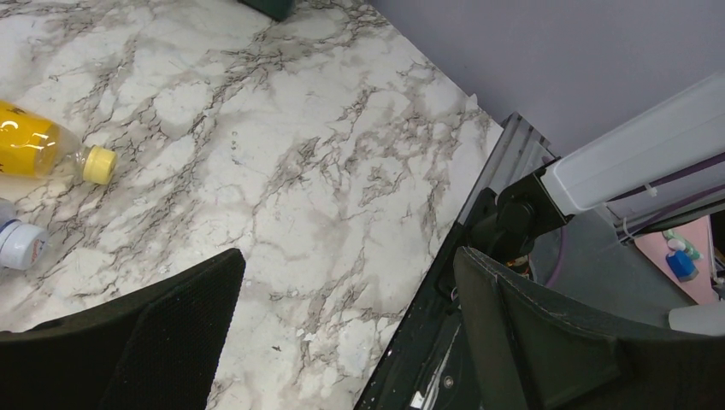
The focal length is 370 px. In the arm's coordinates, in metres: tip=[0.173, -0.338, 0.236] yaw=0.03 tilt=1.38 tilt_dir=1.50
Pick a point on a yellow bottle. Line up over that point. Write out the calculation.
Yellow bottle: at (38, 145)
Going straight down, the gripper lands at: (248, 336)
Offset right in the picture: about -0.180 m
Offset up in the picture: about 0.122 m
Picture right, in the arm's axes = (cos(yaw), sin(yaw)) = (cos(0.03), sin(0.03)) = (1.000, 0.030)
Picture up, in the arm's axes = (-sin(yaw), cos(yaw)) = (-0.030, 1.000)
Move = offset right * picture right + offset up * picture up = -0.180 * (1.000, 0.030) + 0.122 * (-0.030, 1.000) = (-0.184, 0.117) m
New position = tip + move = (0.173, -0.338) + (-0.184, 0.117) = (-0.011, -0.221) m
Distance to move = sqrt((-0.184)^2 + 0.117^2) = 0.218 m
Lined up before the move (within 0.02 m)? 0.218 >= 0.02, so no
